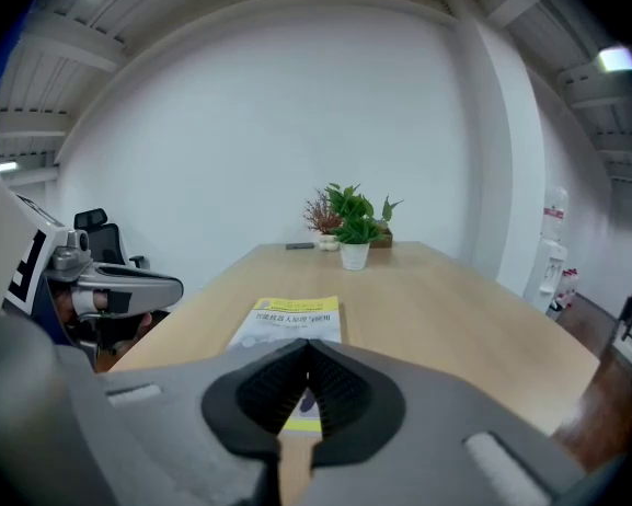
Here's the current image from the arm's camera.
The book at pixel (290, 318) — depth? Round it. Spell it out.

thirty-one centimetres

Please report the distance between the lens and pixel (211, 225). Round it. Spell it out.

ninety-nine centimetres

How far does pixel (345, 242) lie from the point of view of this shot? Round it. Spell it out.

fifty-five centimetres

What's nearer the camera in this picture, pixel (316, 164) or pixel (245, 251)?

pixel (316, 164)

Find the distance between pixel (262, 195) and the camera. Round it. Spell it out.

ninety-three centimetres

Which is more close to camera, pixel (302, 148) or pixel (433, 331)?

pixel (433, 331)

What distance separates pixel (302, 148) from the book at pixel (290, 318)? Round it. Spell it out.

ninety centimetres

